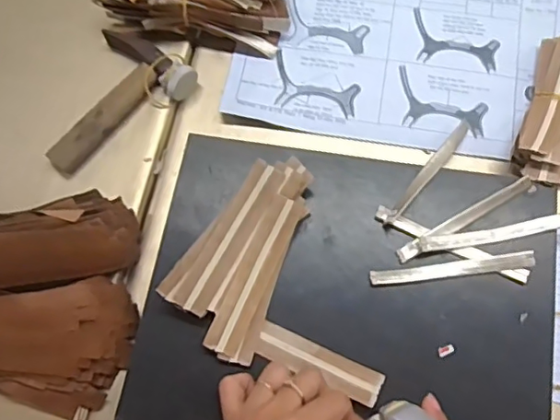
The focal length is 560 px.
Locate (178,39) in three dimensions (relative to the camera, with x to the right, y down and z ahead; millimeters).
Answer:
(-93, -156, 517)

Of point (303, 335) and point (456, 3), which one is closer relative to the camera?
point (303, 335)

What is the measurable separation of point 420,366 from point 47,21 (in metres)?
0.466

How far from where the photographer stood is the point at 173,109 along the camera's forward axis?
50.0cm

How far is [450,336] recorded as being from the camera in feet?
1.324

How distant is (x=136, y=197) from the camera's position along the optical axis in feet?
1.548

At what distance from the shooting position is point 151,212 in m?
0.475

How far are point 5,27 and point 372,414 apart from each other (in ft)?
1.596

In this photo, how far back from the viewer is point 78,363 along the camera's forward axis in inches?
15.93

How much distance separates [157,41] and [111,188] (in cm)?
14.5

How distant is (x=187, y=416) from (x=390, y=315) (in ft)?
0.530

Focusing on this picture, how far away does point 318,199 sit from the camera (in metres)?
0.448

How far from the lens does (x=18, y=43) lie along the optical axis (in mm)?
548

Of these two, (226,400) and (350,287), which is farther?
(350,287)

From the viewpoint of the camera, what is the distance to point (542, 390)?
38.6 cm

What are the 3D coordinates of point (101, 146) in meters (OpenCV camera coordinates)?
(-0.150, -0.053, 0.482)

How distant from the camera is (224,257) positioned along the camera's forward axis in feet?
1.362

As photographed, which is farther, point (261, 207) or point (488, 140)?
point (488, 140)

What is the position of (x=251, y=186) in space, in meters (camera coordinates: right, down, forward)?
(-0.021, -0.018, 0.421)

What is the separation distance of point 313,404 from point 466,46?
0.341m

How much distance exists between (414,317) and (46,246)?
0.272 meters

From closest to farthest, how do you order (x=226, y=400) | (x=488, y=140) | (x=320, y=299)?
(x=226, y=400), (x=320, y=299), (x=488, y=140)

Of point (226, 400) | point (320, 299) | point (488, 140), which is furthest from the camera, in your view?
point (488, 140)
